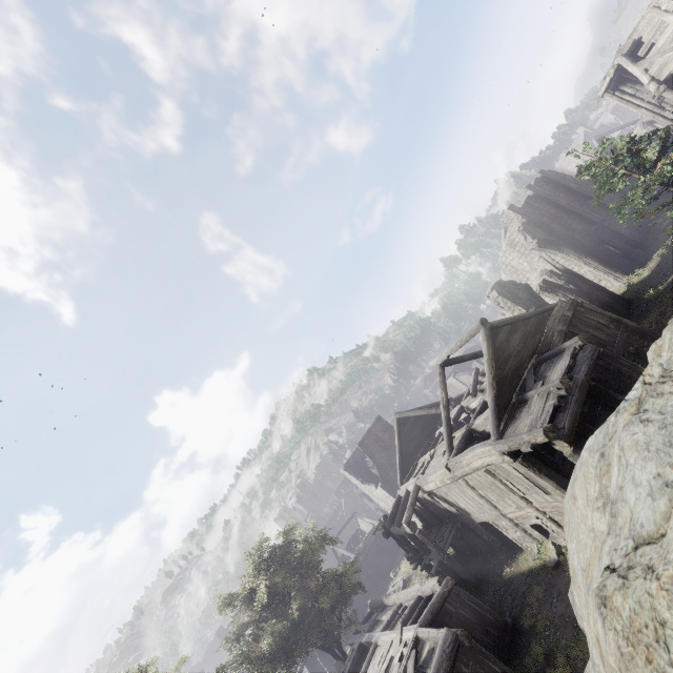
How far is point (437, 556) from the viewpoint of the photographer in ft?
63.0

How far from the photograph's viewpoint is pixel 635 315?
22078 mm

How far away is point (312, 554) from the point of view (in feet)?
77.6

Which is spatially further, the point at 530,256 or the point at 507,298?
the point at 530,256

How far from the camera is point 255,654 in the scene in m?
19.5

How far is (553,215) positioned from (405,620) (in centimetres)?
3414

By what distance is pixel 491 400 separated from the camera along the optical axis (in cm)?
1341

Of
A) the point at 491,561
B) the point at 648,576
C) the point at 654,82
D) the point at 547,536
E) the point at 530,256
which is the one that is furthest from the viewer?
the point at 530,256

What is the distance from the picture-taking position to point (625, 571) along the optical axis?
7.75 feet

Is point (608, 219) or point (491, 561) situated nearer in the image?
point (491, 561)

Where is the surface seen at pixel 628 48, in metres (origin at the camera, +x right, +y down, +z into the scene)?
(20.03, -19.74, 23.09)

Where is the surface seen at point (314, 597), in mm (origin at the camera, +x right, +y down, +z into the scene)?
(-1454, 17630, 22703)

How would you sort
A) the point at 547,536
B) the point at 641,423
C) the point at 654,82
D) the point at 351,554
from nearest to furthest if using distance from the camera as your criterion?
1. the point at 641,423
2. the point at 547,536
3. the point at 654,82
4. the point at 351,554

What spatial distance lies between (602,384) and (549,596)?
8579 millimetres

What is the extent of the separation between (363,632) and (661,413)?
21.6m

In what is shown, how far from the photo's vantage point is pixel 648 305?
2167cm

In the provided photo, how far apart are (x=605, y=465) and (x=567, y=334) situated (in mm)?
14542

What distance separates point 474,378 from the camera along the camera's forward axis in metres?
23.3

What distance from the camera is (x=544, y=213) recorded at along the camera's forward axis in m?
31.6

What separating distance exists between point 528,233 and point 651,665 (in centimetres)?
3219

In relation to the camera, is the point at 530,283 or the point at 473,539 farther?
the point at 530,283

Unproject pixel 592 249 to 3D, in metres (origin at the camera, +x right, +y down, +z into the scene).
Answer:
(21.70, -7.35, 28.52)

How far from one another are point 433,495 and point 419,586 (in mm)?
5203
